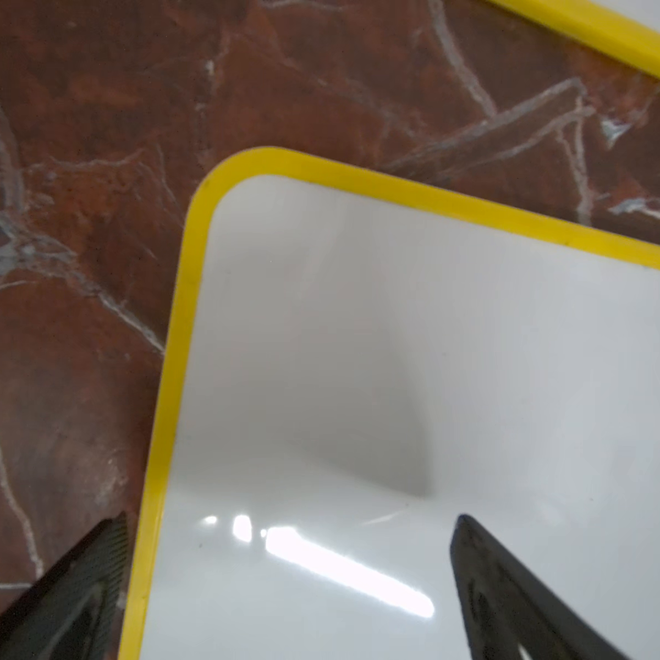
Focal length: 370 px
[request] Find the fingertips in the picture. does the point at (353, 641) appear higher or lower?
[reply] lower
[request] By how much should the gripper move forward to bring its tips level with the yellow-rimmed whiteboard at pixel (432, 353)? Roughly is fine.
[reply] roughly 27 millimetres
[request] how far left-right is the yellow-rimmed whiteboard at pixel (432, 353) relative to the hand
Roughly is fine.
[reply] 42 millimetres to the right
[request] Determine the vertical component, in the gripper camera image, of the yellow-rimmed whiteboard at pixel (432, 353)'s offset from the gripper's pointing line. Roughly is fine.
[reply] 35 millimetres up
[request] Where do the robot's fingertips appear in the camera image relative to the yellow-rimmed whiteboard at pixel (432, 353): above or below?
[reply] below
